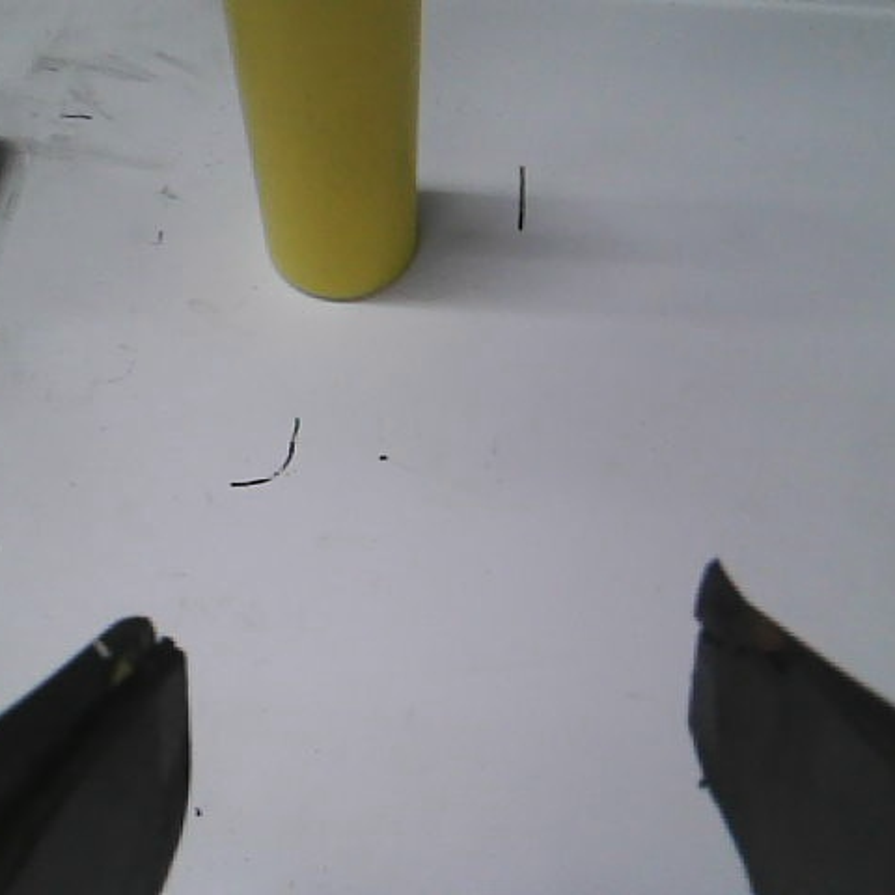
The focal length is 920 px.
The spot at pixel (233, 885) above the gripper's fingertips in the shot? No.
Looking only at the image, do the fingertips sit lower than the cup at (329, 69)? Yes.
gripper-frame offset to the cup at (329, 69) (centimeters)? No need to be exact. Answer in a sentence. Travel 3 cm left, 7 cm up and 20 cm forward.
